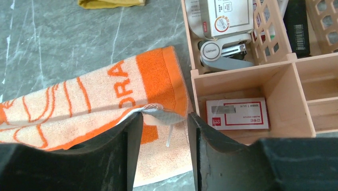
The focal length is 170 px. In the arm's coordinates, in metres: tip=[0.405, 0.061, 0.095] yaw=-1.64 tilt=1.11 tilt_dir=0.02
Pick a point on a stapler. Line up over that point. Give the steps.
Stapler: at (223, 51)
Spot straight below the gripper: (179, 123)
Error right in the picture ≈ 0.060 m
Error up in the picture ≈ 0.086 m
Picture right, in the arm's axes = (cos(yaw), sin(yaw)) = (cos(-1.64), sin(-1.64)) = (-0.069, -0.998)
Picture up, in the arm's axes = (-sin(yaw), cos(yaw)) = (0.998, -0.069)
Move = error right × picture right + error up × picture up = 0.060 × (-0.069, -0.998) + 0.086 × (0.998, -0.069) = (0.082, -0.066) m
New position = tip + move = (0.405, 0.061) + (0.082, -0.066) = (0.487, -0.005) m
Length of the move = √(0.082² + (-0.066)²) = 0.105 m
Lined up before the move (within 0.02 m)? 0.105 ≥ 0.02, so no
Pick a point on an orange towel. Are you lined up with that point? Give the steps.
Orange towel: at (80, 103)
Spot straight below the gripper: (179, 123)
Error right in the picture ≈ -0.146 m
Error up in the picture ≈ 0.030 m
Picture right, in the arm's axes = (cos(yaw), sin(yaw)) = (cos(-1.64), sin(-1.64)) = (-0.069, -0.998)
Picture up, in the arm's axes = (-sin(yaw), cos(yaw)) = (0.998, -0.069)
Move = error right × picture right + error up × picture up = -0.146 × (-0.069, -0.998) + 0.030 × (0.998, -0.069) = (0.040, 0.144) m
New position = tip + move = (0.405, 0.061) + (0.040, 0.144) = (0.445, 0.205) m
Length of the move = √(0.040² + 0.144²) = 0.149 m
Lined up (within 0.02 m)? 0.149 ≥ 0.02, so no
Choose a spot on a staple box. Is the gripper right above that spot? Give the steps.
Staple box: at (237, 114)
Spot straight below the gripper: (179, 123)
Error right in the picture ≈ 0.072 m
Error up in the picture ≈ 0.009 m
Picture right, in the arm's axes = (cos(yaw), sin(yaw)) = (cos(-1.64), sin(-1.64)) = (-0.069, -0.998)
Picture up, in the arm's axes = (-sin(yaw), cos(yaw)) = (0.998, -0.069)
Move = error right × picture right + error up × picture up = 0.072 × (-0.069, -0.998) + 0.009 × (0.998, -0.069) = (0.004, -0.072) m
New position = tip + move = (0.405, 0.061) + (0.004, -0.072) = (0.409, -0.011) m
Length of the move = √(0.004² + (-0.072)²) = 0.072 m
Lined up (within 0.02 m)? 0.072 ≥ 0.02, so no
